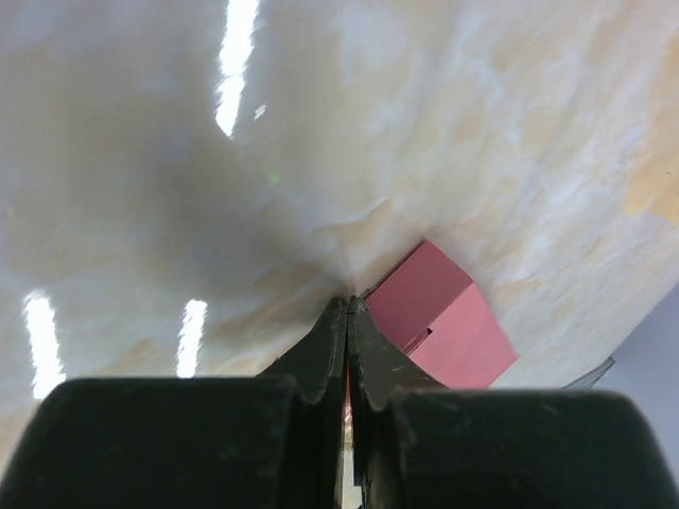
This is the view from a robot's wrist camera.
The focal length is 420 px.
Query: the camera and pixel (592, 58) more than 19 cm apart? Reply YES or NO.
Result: NO.
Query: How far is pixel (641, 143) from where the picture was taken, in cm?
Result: I'd estimate 21.1 cm.
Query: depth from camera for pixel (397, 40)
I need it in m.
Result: It's about 0.097 m away.
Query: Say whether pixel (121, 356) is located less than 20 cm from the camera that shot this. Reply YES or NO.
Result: YES.
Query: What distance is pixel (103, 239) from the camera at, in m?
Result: Maybe 0.088 m.
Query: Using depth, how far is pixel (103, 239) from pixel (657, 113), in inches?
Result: Around 9.5 in.
